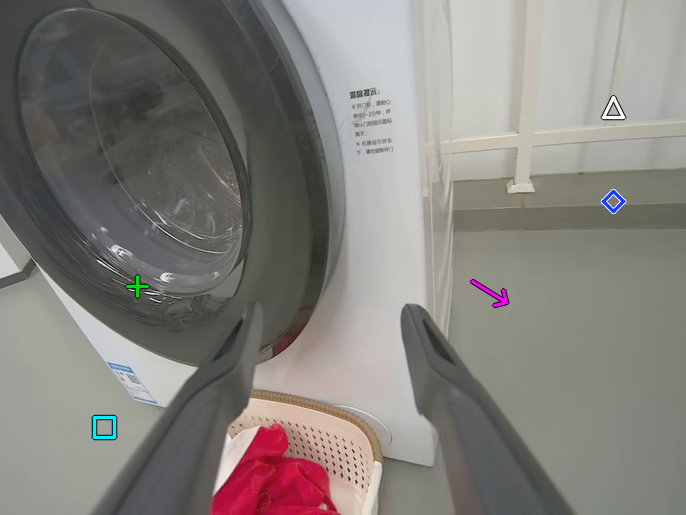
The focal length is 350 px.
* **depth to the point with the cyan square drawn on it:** 66 cm.
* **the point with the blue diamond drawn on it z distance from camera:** 102 cm.
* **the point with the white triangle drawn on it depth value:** 104 cm.
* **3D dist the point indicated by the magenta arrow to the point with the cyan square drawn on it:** 91 cm.
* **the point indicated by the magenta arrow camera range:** 81 cm.
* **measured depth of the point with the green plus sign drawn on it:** 47 cm.
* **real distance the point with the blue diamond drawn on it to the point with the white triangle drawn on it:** 27 cm.
